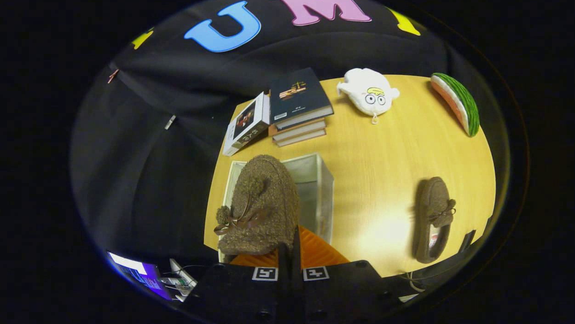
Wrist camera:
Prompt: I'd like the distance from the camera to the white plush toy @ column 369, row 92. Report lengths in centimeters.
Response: 33.7 centimeters

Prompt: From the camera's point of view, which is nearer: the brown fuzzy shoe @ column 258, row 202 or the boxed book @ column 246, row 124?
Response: The brown fuzzy shoe

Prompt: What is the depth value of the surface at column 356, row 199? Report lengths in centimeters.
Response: 33.6 centimeters

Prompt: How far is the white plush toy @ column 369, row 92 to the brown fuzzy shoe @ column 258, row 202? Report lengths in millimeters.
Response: 425 millimeters

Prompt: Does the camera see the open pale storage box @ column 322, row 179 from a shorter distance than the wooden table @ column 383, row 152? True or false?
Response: True

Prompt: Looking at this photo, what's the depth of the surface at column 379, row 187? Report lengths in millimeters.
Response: 320 millimeters

